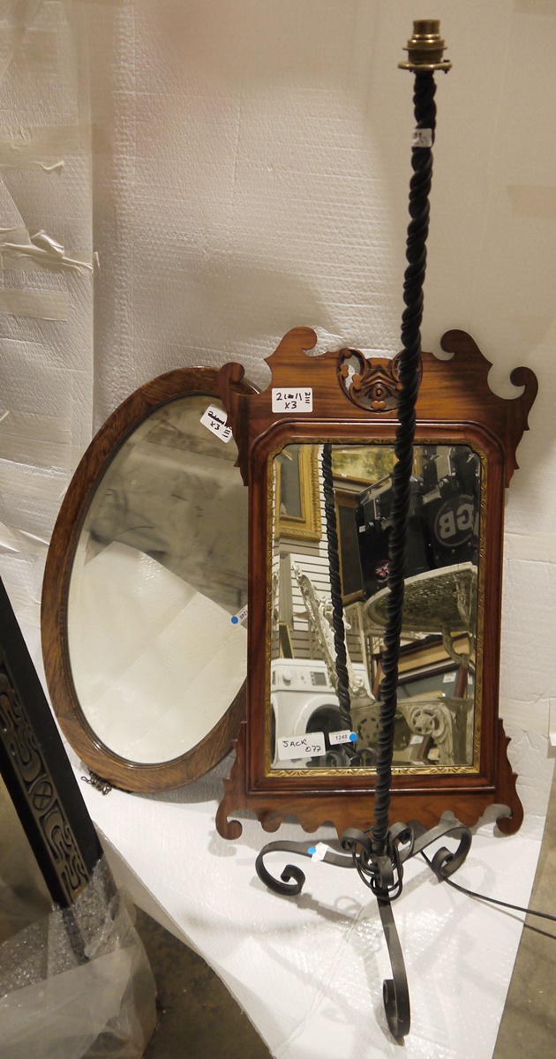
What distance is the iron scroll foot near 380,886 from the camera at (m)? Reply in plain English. The iron scroll foot near 380,886 lies at roughly 1.41 metres from the camera.
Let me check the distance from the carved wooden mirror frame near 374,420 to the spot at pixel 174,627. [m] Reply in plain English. The Euclidean distance from the carved wooden mirror frame near 374,420 to the spot at pixel 174,627 measures 0.47 metres.
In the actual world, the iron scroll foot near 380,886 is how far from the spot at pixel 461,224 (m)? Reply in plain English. Going straight from the iron scroll foot near 380,886 to the spot at pixel 461,224 covers 0.91 metres.
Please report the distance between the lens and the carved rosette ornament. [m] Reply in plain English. Seen from the camera, the carved rosette ornament lies at a depth of 1.45 metres.
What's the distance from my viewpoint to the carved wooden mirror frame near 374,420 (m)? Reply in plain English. The carved wooden mirror frame near 374,420 lies at roughly 1.45 metres from the camera.
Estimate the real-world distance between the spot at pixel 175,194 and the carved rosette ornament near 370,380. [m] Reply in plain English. As the crow flies, the spot at pixel 175,194 to the carved rosette ornament near 370,380 is 0.40 metres.
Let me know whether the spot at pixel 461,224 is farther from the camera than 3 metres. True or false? False
